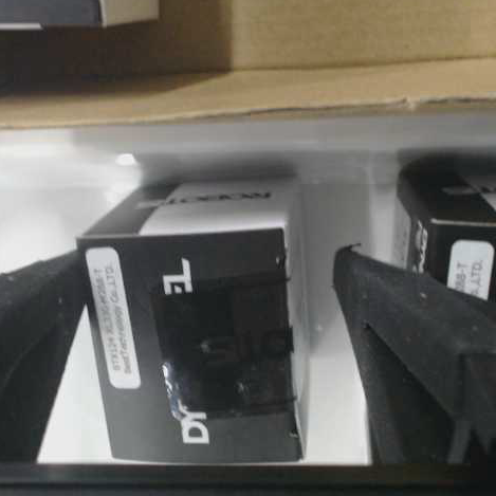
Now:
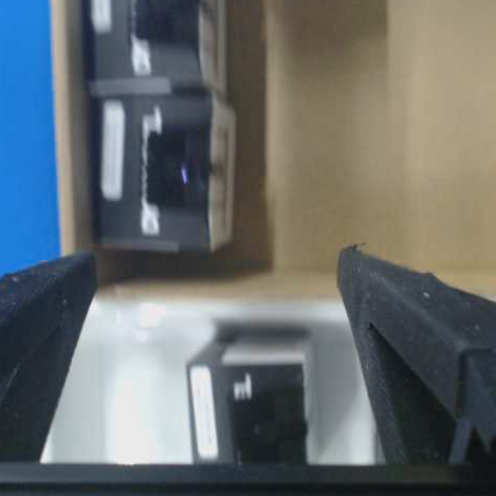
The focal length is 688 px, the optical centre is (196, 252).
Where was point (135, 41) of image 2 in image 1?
out of view
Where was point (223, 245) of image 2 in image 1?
[147, 30]
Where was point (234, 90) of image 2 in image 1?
out of view
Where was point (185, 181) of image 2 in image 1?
out of view
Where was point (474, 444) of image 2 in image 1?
on the gripper
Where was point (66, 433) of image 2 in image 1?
out of view
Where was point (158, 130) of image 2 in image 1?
out of view
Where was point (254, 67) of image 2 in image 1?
out of view
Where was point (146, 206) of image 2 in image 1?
out of view
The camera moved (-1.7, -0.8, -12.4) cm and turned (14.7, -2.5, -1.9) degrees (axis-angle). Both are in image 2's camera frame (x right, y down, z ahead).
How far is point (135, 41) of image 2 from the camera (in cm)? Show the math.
Match in image 1: out of view, so can't triangulate
Estimated depth ≈ 26.8 cm
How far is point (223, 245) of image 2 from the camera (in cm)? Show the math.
Match in image 1: (147, 30)
Lens distortion: small
Corrected for the turn = (147, 30) rotated by (-14.7, 2.5, 1.9) degrees = (183, 213)
Disparity in x = 183 - 223 = -40 px
Pixels from centre = 183 - 196 = -13 px
Depth = (focal length × move right - pixels from centre × move ahead) / disparity = (688 × (-1.7) - (-13) × (-12.4)) / (-40) = (-1169.6 - 161.2) / (-40) = -1330.8 / (-40) = 33.3 cm
